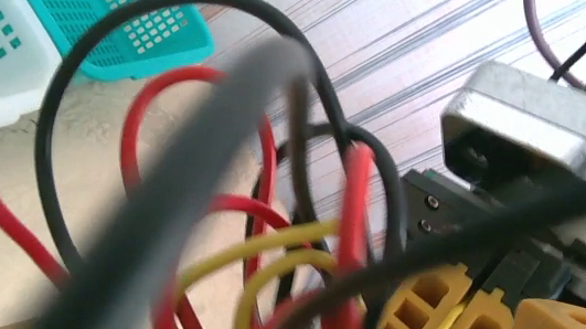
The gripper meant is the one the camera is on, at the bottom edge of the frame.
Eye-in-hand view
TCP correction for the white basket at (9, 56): 0.211m left, 0.006m up
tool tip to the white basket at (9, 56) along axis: 0.240m
